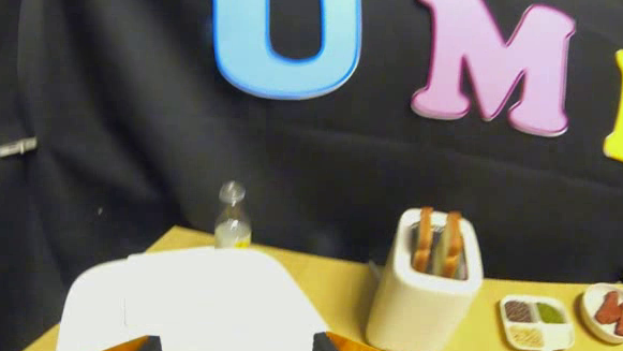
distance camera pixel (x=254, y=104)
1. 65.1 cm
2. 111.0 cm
1
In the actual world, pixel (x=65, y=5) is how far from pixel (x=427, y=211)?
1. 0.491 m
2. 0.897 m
2
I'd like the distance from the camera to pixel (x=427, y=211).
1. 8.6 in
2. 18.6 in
2
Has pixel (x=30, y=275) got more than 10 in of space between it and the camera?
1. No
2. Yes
2
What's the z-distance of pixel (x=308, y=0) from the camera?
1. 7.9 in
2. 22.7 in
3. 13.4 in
2
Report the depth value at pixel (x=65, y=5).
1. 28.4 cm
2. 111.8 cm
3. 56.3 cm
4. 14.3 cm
3
